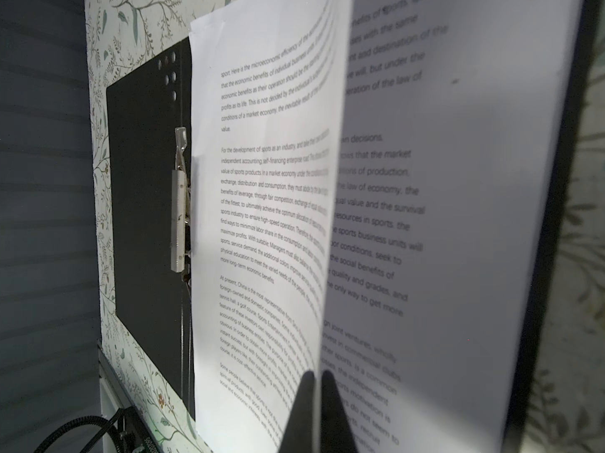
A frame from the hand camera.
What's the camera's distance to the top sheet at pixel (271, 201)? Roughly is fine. 6in
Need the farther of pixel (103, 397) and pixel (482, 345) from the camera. pixel (103, 397)
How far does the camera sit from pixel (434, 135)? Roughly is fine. 4in
